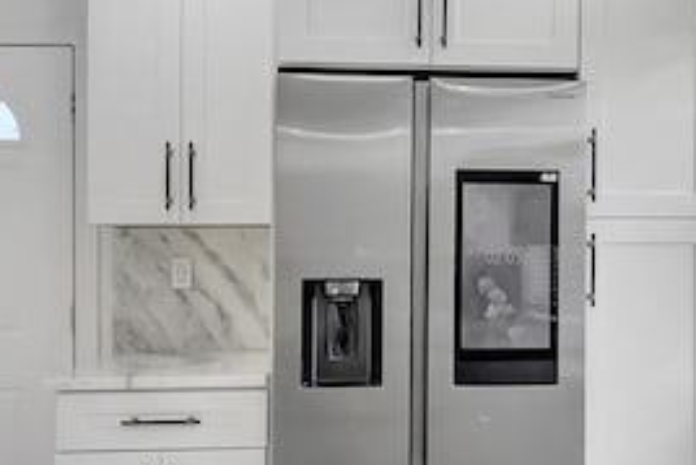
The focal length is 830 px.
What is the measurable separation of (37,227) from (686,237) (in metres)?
2.34

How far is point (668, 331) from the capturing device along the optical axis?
2507mm

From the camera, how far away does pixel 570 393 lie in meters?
2.39

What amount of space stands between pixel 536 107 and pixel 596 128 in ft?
0.81

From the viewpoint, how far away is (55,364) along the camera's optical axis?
320 centimetres

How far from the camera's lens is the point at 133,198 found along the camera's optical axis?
2843 millimetres

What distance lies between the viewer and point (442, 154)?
2.41 metres

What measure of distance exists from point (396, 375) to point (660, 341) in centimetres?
86

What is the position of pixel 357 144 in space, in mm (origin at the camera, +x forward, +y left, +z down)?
(2409, -35, -251)

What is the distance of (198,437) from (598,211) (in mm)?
1402

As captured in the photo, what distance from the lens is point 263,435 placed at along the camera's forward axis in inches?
98.8

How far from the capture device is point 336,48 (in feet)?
8.20

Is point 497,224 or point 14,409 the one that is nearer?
point 497,224

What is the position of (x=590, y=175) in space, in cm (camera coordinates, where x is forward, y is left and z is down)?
(250, -75, -17)

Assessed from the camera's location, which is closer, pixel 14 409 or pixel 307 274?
pixel 307 274

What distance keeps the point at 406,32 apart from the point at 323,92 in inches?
12.8

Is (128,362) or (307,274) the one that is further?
(128,362)

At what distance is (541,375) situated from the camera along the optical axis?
7.83ft

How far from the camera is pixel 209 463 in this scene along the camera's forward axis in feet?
8.20

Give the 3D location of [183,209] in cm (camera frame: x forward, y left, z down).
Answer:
(284, 54, -7)

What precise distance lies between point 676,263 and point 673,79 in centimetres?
58
